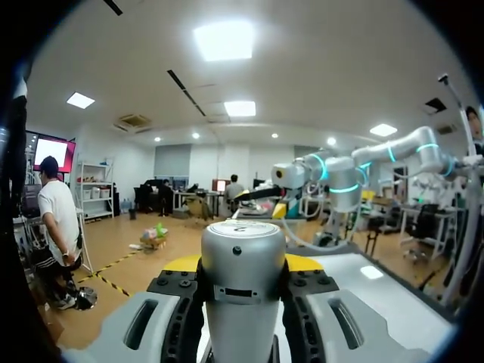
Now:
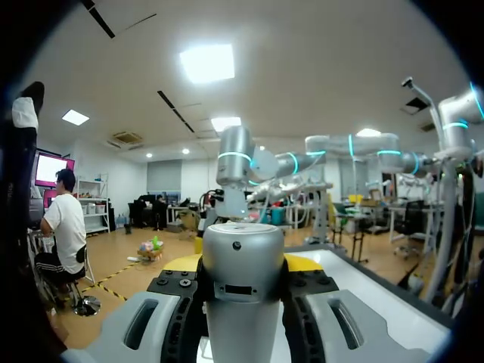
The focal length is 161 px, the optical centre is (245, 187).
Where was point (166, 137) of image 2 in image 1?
[176, 120]
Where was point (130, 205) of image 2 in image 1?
[136, 189]
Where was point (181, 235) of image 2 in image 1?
[186, 222]
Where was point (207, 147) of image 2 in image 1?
[218, 132]
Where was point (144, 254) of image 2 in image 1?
[147, 242]
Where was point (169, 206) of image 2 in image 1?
[176, 192]
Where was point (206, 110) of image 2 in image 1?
[219, 92]
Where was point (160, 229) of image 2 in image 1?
[166, 215]
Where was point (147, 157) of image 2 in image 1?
[155, 141]
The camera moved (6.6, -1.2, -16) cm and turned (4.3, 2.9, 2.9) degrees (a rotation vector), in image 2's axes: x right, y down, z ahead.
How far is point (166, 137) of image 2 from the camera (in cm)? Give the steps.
In image 1: (176, 120)
Lens distortion: too large to triangulate
Estimated depth: about 363.7 cm
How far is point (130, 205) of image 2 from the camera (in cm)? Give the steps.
In image 1: (136, 189)
Lens distortion: too large to triangulate
Estimated depth: about 437.5 cm
